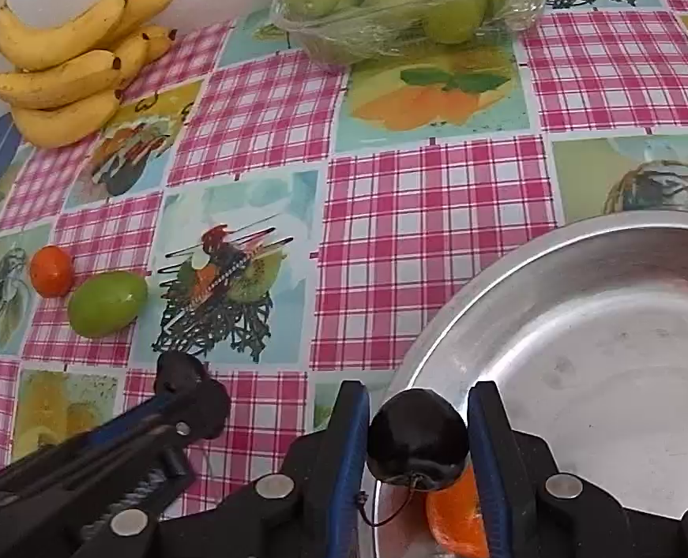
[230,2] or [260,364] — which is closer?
[260,364]

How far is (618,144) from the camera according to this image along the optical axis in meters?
0.23

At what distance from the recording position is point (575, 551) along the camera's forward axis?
0.06m

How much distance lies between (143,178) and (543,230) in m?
0.28

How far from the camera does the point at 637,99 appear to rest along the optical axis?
23.0cm

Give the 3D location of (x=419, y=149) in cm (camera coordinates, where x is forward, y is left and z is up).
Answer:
(26.5, -4.1, 7.3)

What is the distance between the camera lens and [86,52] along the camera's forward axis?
36.4 cm

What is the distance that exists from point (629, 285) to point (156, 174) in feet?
1.02

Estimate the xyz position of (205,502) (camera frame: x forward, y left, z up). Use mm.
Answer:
(222, 73, -112)

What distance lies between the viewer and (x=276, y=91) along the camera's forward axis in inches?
13.26

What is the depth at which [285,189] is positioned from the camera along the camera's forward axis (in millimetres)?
286

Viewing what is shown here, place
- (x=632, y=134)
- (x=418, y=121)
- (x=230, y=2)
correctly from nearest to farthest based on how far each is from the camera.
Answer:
(x=632, y=134)
(x=418, y=121)
(x=230, y=2)

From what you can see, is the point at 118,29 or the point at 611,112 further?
the point at 118,29

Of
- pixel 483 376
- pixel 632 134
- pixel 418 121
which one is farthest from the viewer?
pixel 418 121

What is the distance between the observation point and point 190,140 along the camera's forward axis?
33.6 cm

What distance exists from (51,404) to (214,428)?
6.71 inches

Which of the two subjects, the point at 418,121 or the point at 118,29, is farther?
the point at 118,29

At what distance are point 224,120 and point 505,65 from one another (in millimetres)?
200

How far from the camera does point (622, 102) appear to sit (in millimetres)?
233

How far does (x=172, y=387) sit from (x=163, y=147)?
0.20m

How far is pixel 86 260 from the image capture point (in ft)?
1.07

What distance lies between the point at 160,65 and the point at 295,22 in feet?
0.70

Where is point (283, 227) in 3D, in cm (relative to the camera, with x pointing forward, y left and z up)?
(27.6, 3.5, 2.9)
